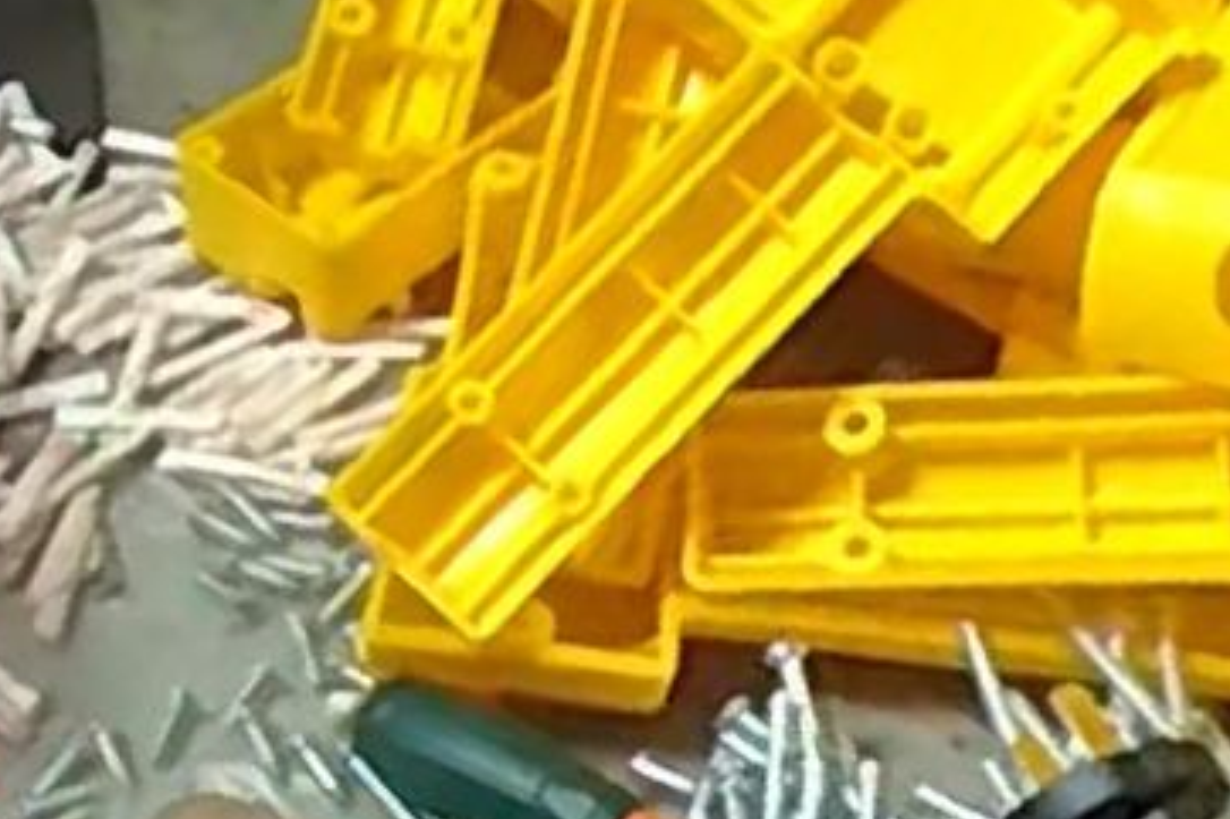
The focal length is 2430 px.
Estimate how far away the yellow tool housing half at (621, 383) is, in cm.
37.4
